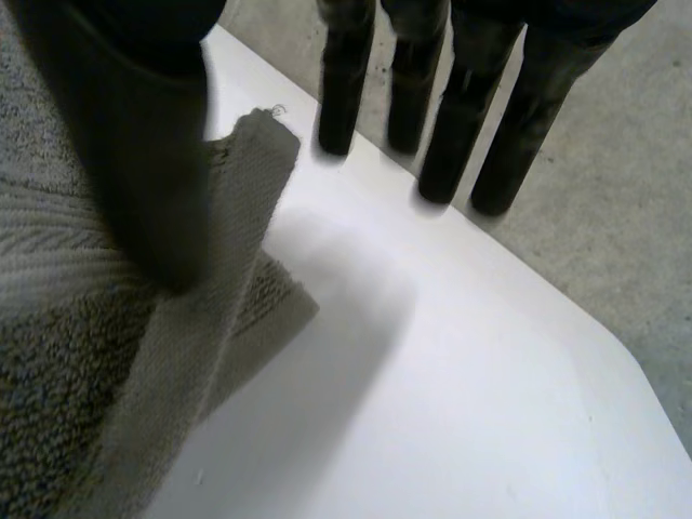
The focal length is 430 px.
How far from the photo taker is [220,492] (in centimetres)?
11.1

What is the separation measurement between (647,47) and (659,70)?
0.03 m

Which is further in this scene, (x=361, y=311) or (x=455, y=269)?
(x=455, y=269)

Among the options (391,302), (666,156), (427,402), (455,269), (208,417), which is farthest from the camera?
(666,156)

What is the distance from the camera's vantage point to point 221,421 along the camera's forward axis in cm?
12.6

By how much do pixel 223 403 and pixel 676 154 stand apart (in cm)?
51.7

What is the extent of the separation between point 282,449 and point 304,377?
3.1 cm

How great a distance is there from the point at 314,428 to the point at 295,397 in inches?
0.49

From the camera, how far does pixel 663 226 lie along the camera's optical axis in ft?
1.52

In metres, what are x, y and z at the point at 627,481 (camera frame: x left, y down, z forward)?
(-0.163, 0.129, 0.241)

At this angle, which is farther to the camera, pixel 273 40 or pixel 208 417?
pixel 273 40

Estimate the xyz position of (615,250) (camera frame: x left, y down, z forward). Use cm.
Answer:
(-31.6, -0.6, 48.8)

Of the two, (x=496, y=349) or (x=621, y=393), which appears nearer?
(x=496, y=349)

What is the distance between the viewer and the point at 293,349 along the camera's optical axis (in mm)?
165

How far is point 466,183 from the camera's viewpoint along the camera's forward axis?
20.51 inches

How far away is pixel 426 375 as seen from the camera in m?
0.20

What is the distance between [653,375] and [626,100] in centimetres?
33.0

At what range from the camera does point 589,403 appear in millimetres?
296

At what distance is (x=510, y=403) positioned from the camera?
0.755ft

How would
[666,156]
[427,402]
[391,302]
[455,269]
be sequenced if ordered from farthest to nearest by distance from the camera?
[666,156] → [455,269] → [391,302] → [427,402]

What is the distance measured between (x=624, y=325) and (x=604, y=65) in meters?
0.30

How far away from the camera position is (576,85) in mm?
450

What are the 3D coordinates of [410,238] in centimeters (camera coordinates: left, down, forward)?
(-5.6, -1.4, 35.4)
